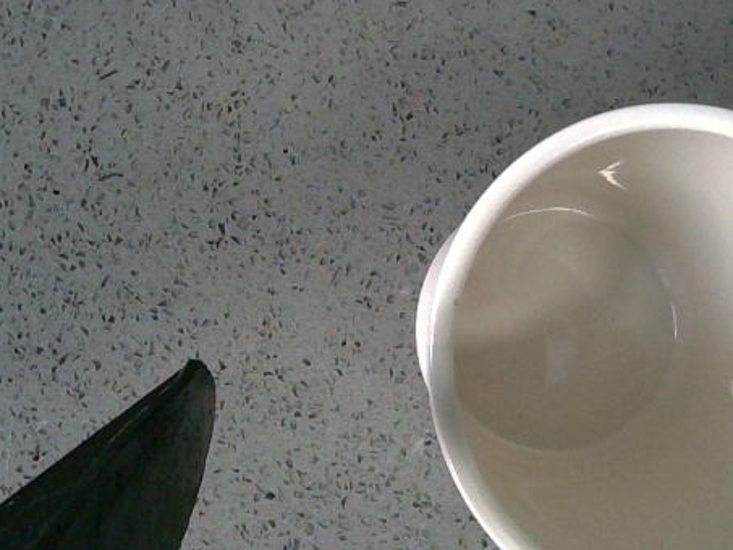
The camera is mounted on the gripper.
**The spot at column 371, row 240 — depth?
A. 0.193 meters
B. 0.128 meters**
A.

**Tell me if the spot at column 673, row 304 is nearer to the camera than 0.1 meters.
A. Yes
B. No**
B.

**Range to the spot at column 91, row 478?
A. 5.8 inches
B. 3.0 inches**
B.

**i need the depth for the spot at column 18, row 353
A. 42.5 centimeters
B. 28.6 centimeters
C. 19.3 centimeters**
C.

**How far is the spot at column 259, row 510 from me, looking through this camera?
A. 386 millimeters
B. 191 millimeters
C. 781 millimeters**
B.

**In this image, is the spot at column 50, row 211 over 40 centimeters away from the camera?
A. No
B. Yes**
A.

